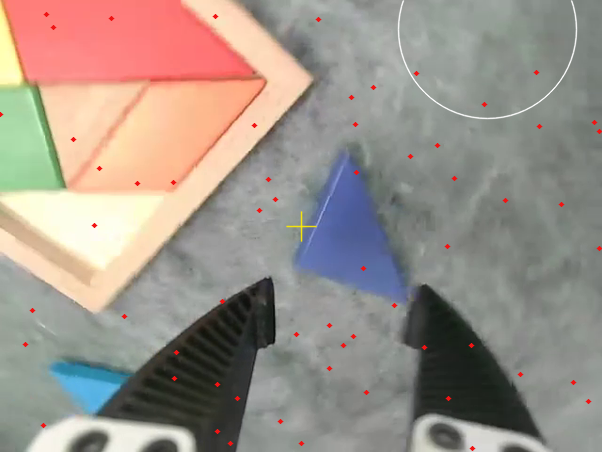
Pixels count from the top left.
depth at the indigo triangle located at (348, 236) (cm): 15.3
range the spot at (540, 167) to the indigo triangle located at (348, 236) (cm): 6.9
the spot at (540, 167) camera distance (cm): 14.5
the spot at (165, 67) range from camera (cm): 12.7
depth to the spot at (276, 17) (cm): 12.9
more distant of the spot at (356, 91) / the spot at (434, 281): spot at (434, 281)
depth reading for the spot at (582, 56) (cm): 12.9
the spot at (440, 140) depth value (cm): 14.2
